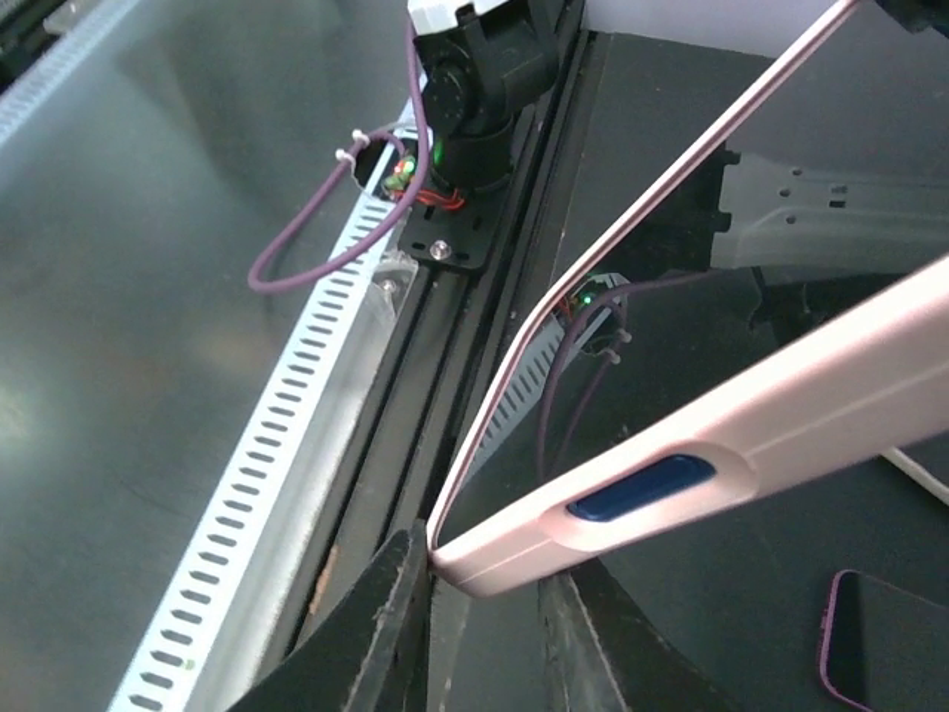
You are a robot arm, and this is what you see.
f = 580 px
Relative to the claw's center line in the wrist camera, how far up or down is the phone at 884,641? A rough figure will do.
down: 21 centimeters
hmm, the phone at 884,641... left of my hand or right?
right
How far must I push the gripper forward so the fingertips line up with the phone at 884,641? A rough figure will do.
approx. 15 centimeters
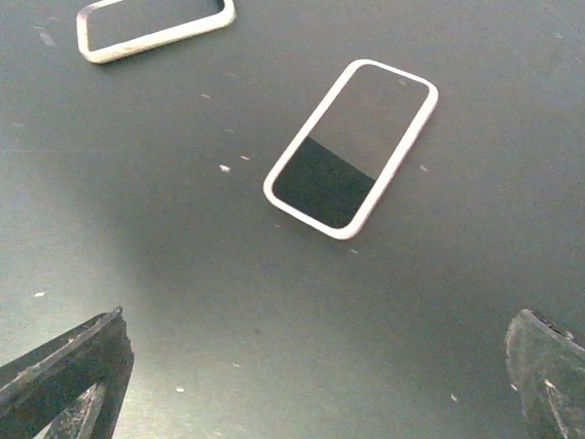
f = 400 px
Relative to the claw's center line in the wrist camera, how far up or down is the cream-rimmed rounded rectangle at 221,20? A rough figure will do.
up: 5 centimeters
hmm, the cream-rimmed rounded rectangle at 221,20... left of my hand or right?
left
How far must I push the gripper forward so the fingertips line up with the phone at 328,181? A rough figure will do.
approx. 20 centimeters
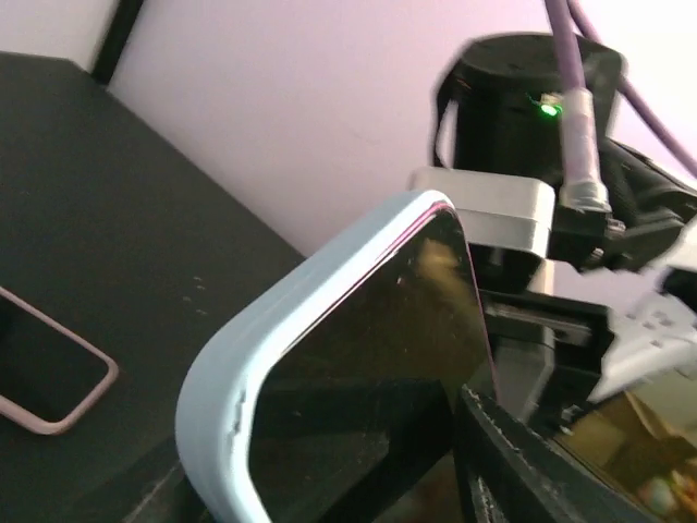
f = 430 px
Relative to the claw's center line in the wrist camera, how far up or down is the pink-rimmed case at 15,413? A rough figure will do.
down: 15 centimeters
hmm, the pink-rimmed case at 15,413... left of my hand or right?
left
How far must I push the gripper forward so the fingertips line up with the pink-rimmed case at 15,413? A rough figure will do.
approx. 14 centimeters
